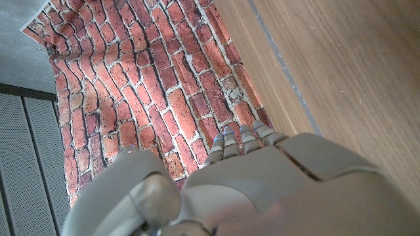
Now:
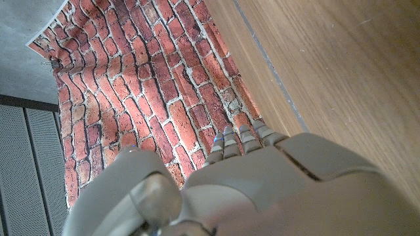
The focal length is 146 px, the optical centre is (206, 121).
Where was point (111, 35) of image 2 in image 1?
[108, 20]
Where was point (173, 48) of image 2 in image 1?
[173, 34]
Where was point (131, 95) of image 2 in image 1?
[129, 83]
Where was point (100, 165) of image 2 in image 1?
[98, 153]
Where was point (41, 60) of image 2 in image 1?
[37, 46]
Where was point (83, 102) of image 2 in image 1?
[81, 90]
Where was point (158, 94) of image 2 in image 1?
[157, 82]
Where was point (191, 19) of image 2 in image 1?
[191, 4]
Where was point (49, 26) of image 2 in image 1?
[43, 10]
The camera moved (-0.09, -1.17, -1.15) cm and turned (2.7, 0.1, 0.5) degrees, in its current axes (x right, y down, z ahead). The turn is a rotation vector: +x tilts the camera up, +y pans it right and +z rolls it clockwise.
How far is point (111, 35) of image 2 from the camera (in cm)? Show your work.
In image 1: (108, 20)
Lens distortion: small, but non-square pixels can throw off triangulation
Estimated depth ≈ 77.8 cm
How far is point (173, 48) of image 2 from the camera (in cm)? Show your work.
In image 1: (173, 34)
Lens distortion: small, but non-square pixels can throw off triangulation
Estimated depth ≈ 69.3 cm
